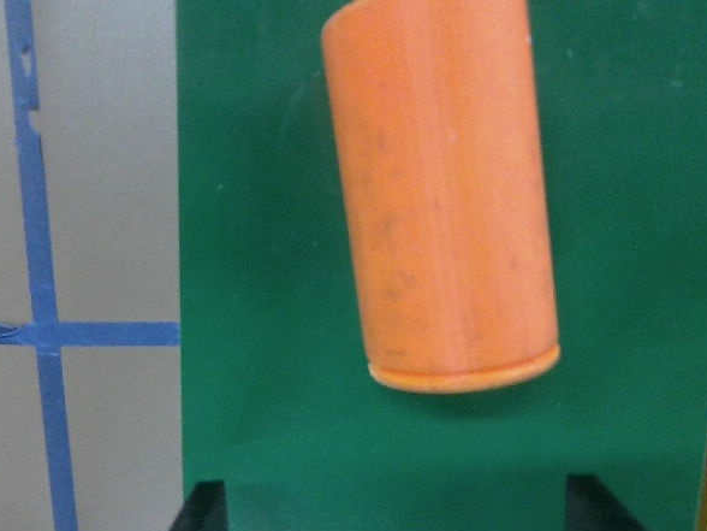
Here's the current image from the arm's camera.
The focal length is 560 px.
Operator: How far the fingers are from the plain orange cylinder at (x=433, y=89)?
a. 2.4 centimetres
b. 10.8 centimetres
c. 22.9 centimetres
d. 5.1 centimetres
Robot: b
